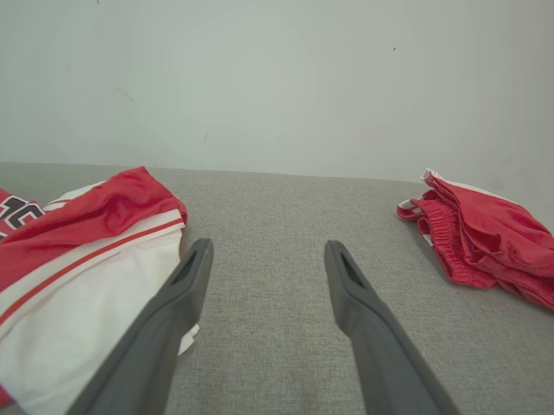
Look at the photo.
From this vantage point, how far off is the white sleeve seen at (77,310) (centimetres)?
16.5

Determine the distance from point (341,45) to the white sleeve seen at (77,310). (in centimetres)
58.8

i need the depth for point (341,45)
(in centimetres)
54.9

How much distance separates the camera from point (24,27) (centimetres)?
50.7

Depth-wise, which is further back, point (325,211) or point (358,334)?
point (325,211)

